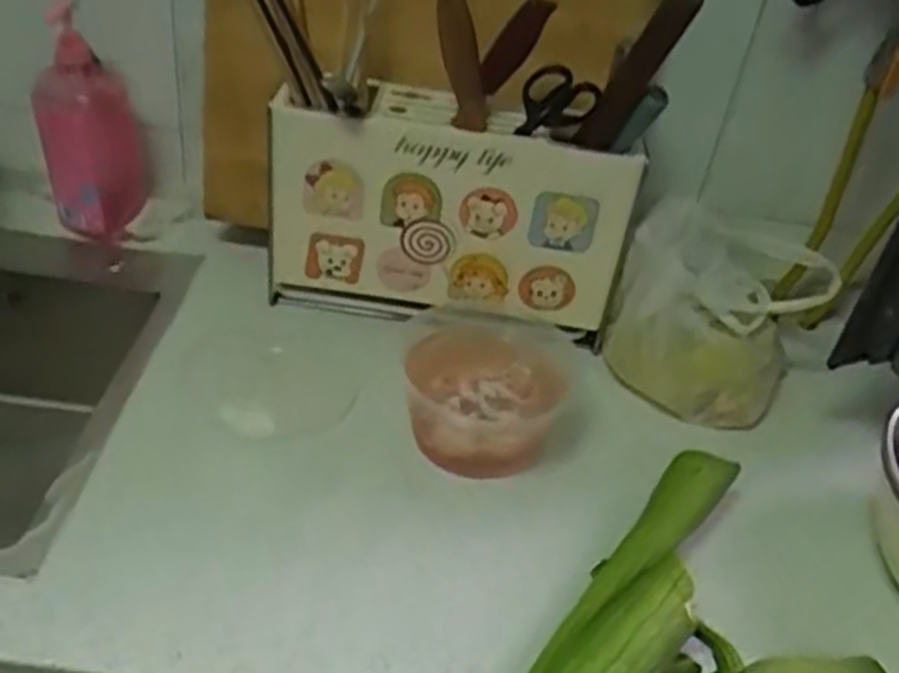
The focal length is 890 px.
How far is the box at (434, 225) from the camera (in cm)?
92.2
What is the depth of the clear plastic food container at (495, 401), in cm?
84.0
